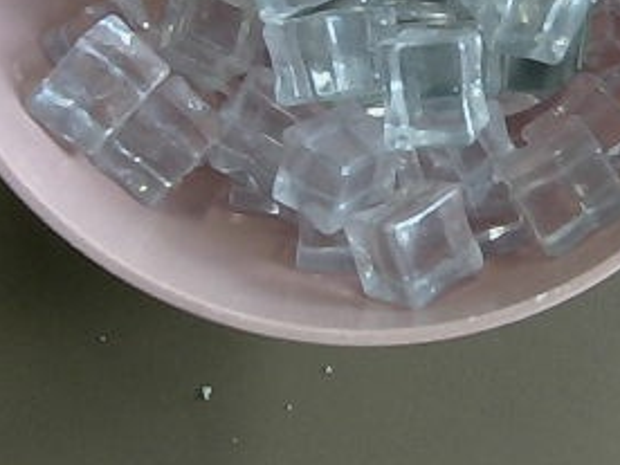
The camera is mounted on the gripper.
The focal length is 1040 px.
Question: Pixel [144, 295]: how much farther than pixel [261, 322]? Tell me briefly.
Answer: Roughly 10.0 cm farther from the camera.

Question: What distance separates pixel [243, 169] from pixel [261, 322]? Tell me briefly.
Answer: Somewhere around 6.1 cm.

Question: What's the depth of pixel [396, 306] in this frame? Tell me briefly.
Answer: Estimated at 24.1 cm.

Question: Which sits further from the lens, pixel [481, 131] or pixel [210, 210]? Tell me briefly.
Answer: Pixel [210, 210] is the farther one.

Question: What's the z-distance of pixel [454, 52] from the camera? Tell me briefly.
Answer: I'd say 22.7 cm.

